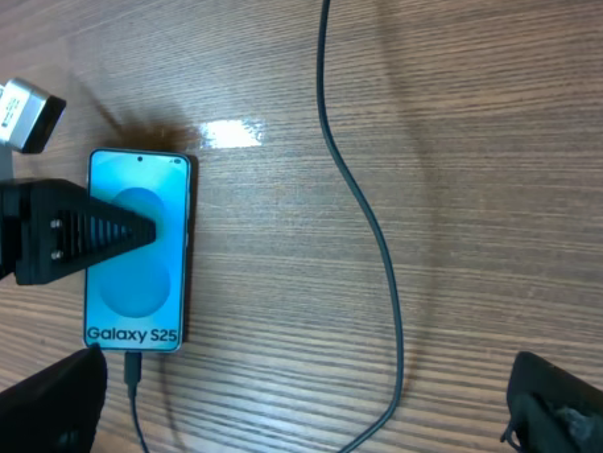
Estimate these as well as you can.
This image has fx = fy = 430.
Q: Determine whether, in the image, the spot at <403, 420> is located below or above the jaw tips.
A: below
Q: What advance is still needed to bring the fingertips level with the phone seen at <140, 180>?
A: 20.3 cm
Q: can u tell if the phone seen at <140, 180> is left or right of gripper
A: left
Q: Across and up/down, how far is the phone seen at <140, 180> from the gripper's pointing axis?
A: left 11.6 cm, down 2.9 cm
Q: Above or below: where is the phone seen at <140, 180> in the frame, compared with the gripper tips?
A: above
